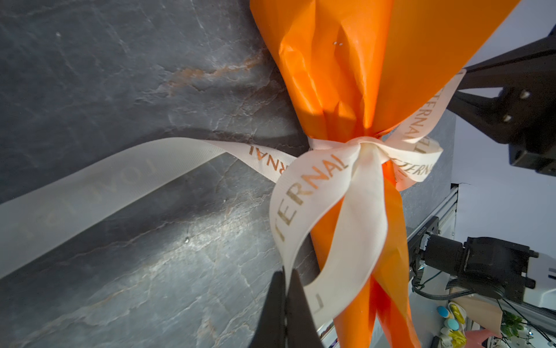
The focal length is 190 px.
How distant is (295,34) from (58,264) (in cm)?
16.2

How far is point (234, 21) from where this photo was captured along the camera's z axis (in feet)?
0.44

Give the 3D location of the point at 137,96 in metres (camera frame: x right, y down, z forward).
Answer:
(-0.079, -0.038, 0.107)

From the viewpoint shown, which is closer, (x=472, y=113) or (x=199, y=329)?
(x=199, y=329)

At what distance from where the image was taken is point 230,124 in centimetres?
14.0

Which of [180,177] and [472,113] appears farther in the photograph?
[472,113]

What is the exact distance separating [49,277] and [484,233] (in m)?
0.88

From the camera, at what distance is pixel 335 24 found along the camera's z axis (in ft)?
0.33

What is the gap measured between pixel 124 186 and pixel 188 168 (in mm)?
34

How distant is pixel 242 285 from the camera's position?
0.526ft

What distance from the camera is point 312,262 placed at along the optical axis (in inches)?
8.30

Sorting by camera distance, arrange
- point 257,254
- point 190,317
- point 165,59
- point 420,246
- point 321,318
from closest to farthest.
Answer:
point 321,318, point 165,59, point 190,317, point 257,254, point 420,246

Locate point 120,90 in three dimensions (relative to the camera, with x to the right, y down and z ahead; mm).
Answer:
(-84, -40, 103)

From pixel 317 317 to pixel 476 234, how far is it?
31.10 inches

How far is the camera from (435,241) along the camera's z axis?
395 mm

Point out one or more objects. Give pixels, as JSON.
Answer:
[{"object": "ribbon", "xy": [303, 193]}]

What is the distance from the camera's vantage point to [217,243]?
0.469 ft

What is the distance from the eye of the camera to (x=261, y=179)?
0.16m
